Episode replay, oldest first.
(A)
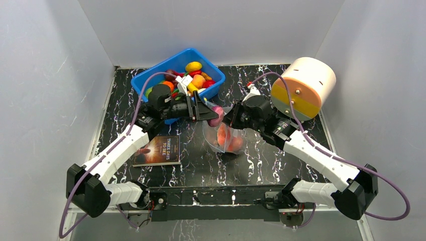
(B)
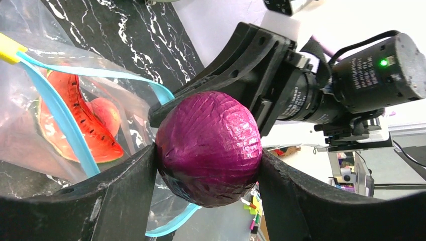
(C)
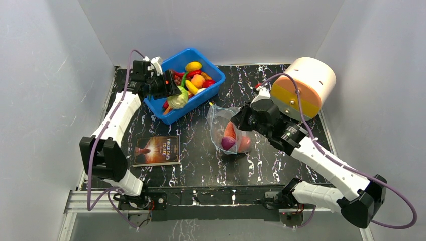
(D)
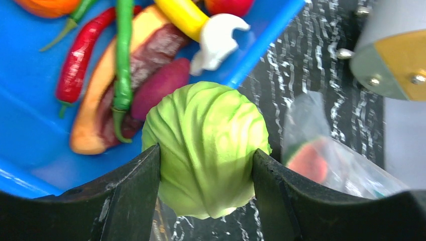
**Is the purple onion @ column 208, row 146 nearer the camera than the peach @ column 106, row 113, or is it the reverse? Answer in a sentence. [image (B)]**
Of the purple onion @ column 208, row 146 and the peach @ column 106, row 113, the shallower in depth is the purple onion.

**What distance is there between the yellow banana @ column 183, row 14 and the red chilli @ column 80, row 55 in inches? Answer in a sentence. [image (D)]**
The segment joining the yellow banana @ column 183, row 14 and the red chilli @ column 80, row 55 has a length of 5.3 in.

